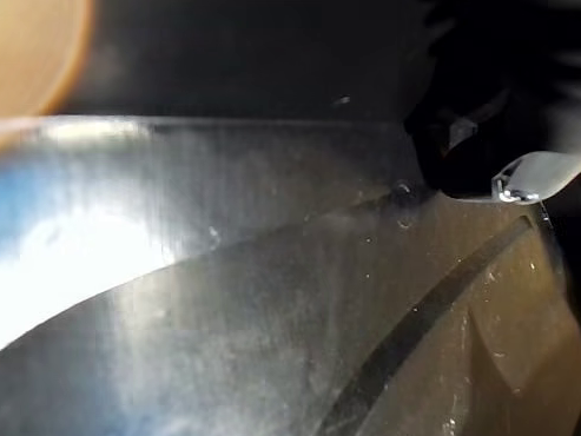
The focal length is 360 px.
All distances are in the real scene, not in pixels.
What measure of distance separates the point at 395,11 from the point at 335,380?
66 millimetres

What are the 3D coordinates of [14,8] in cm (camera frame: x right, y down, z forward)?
(-2.9, -2.2, 4.4)

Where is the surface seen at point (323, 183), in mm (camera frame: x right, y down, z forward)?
(7, -7, 71)

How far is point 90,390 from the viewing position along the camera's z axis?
0.156 feet

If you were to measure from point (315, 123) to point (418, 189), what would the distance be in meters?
0.037

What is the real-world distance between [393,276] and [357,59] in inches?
1.86

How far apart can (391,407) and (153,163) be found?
0.063 metres

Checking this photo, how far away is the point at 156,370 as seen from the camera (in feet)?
0.169

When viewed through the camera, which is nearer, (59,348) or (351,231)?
(59,348)

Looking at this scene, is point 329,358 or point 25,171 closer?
point 25,171

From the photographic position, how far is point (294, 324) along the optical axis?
0.212 ft

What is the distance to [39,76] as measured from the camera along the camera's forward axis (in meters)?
0.047

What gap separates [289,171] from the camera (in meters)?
0.067

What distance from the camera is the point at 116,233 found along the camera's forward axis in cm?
5.3

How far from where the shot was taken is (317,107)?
6.8 centimetres

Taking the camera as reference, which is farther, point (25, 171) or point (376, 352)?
point (376, 352)

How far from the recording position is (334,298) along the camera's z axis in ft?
0.232

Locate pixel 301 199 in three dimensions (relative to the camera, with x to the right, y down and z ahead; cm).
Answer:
(0.2, -0.4, 6.9)

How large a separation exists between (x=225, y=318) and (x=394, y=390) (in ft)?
0.131

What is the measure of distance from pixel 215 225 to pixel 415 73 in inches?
1.86

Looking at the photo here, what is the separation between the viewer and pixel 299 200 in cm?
6.9
